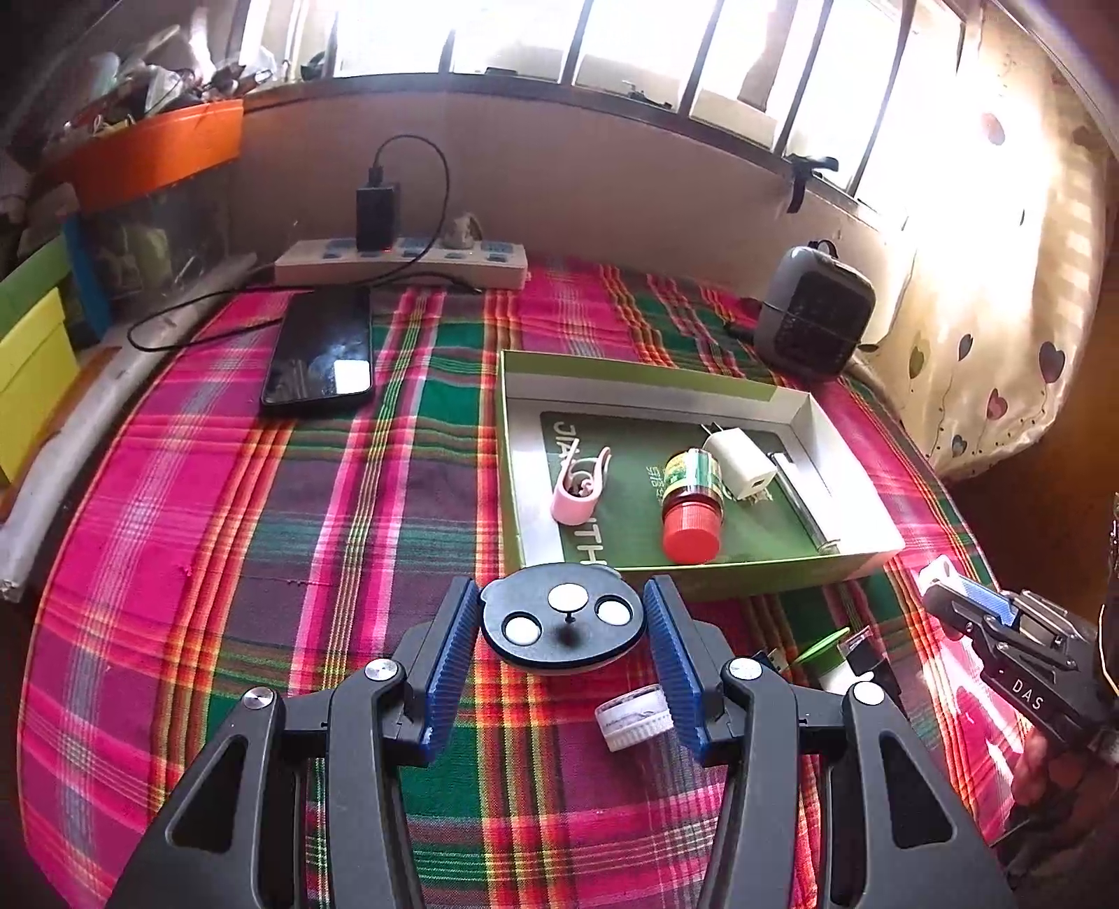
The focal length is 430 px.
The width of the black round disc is 43 mm.
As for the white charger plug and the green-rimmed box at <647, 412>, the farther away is the green-rimmed box.
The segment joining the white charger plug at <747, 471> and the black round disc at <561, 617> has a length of 174 mm.
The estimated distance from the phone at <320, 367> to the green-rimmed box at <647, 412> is 221 mm.
